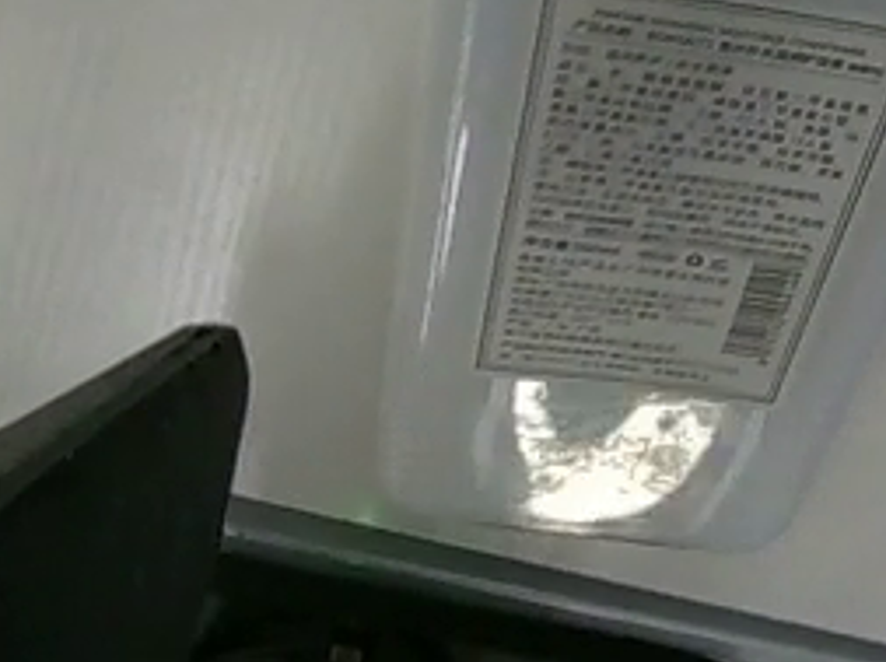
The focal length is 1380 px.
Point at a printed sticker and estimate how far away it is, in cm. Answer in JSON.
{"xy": [712, 173], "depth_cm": 18.5}
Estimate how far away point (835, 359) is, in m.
0.21
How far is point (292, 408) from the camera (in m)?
0.29
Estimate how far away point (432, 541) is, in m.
0.32
